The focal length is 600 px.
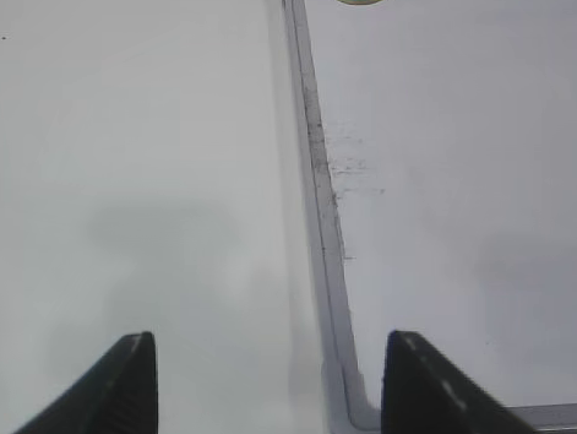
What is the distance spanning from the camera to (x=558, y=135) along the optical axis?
42.8cm

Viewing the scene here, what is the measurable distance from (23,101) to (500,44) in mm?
383

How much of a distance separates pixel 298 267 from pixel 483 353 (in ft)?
0.38

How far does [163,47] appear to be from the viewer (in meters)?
0.52

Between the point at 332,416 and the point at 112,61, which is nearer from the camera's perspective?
the point at 332,416

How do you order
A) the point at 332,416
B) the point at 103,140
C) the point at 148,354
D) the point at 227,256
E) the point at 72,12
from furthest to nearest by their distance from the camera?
the point at 72,12, the point at 103,140, the point at 227,256, the point at 332,416, the point at 148,354

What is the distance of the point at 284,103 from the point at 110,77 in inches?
5.85

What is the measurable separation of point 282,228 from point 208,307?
0.07 meters

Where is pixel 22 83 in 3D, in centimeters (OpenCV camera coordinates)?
(-22.0, -11.0, 49.2)

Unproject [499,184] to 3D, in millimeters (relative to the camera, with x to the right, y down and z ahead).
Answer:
(137, -21, 403)

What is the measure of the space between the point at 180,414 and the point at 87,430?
0.25 m

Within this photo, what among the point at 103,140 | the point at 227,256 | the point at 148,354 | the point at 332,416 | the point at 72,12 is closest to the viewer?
the point at 148,354

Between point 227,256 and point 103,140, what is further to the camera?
point 103,140

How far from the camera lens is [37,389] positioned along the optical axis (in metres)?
0.33

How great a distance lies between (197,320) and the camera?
1.157 ft

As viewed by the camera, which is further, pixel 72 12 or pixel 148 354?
pixel 72 12

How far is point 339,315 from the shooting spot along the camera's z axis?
348 millimetres

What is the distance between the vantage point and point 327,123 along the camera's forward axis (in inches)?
17.47

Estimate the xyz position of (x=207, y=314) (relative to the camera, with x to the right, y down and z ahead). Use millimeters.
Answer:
(-48, 58, 355)

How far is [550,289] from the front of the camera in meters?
0.35

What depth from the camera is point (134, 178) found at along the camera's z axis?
424 millimetres

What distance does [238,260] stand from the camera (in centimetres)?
37.8

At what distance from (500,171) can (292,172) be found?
138mm
